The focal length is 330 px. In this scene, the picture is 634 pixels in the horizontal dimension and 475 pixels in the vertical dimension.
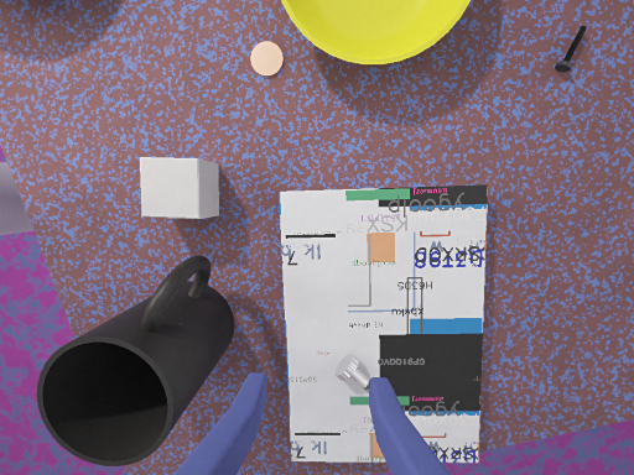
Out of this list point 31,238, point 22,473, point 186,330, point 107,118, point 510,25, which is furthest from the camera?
point 22,473

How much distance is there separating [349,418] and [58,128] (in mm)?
312

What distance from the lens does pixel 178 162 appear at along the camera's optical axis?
0.687 feet

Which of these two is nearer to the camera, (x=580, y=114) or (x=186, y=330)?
(x=186, y=330)

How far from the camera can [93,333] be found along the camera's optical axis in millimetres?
164

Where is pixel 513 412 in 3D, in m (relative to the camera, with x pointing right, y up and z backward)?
(0.157, -0.140, -0.262)

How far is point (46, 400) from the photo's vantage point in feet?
0.547

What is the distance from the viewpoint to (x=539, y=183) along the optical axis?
0.782 feet

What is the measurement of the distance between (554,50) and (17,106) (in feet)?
1.288

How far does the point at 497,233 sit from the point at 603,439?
139.0cm

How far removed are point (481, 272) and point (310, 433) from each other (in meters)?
0.175

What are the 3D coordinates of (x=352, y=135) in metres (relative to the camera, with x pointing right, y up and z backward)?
(0.026, 0.075, -0.240)

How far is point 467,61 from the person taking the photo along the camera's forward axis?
230 millimetres

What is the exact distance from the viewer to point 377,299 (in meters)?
0.235

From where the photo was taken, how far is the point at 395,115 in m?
0.237

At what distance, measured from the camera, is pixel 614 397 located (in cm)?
25.7

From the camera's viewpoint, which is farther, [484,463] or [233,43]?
[484,463]
